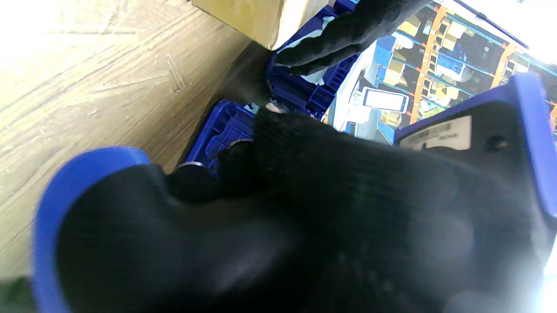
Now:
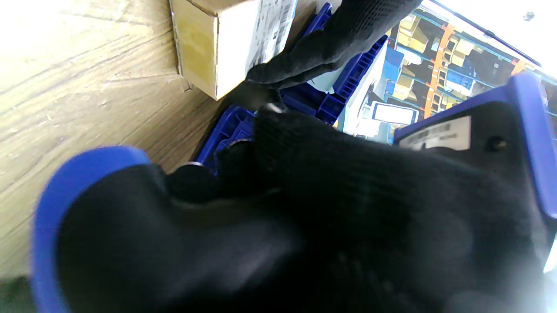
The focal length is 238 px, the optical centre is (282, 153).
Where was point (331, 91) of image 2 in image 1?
[321, 82]
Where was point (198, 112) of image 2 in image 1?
[188, 110]
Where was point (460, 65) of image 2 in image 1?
[451, 49]
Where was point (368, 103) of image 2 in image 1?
[359, 89]
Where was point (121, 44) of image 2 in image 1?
[107, 55]
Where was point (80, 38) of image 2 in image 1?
[66, 54]
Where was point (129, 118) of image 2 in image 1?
[120, 123]
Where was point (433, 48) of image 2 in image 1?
[425, 31]
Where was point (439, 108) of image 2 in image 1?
[429, 94]
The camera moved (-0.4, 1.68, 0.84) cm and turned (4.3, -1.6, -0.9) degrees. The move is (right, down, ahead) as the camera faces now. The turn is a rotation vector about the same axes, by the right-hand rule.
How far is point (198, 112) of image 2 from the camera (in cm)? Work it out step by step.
Same point in image 1: (188, 110)
Lens distortion: small
With the camera's turn undone = (188, 110) rotated by (-4.3, 1.6, 0.9) degrees = (197, 127)
Shift in y = 127 − 112 = 15 px
Pixels from centre = 127 − 153 = -26 px
Depth = (focal length × move down − pixels from centre × move ahead) / shift = (238 × 1.68 − (-26) × 0.84) / 15 = (399.84 − (-21.84)) / 15 = 421.68 / 15 = 28.1 cm
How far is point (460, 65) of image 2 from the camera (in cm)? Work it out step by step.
Same point in image 1: (451, 49)
Lens distortion: small
With the camera's turn undone = (451, 49) rotated by (-4.3, 1.6, 0.9) degrees = (458, 70)
Shift in y = 70 − 65 = 5 px, too small to triangulate
Depth ≈ 92.8 cm
